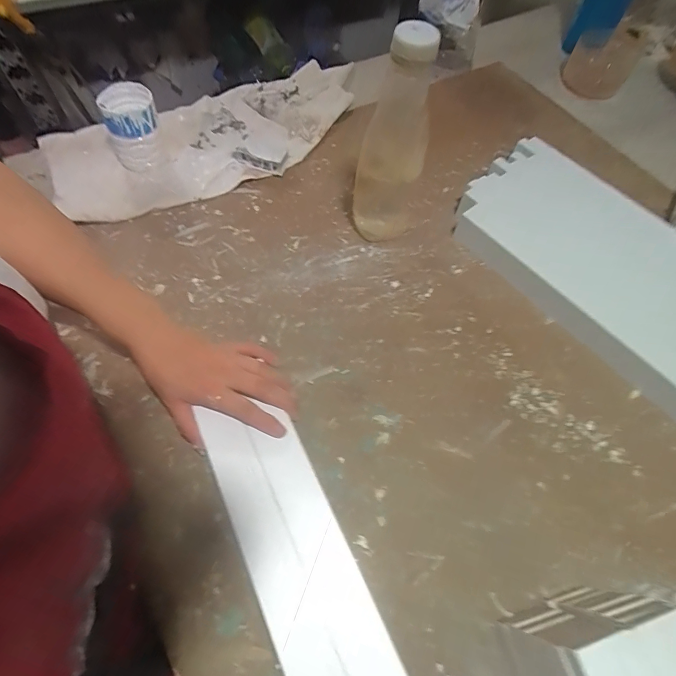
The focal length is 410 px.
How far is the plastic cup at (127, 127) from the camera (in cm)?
53.3
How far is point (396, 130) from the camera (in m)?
0.403
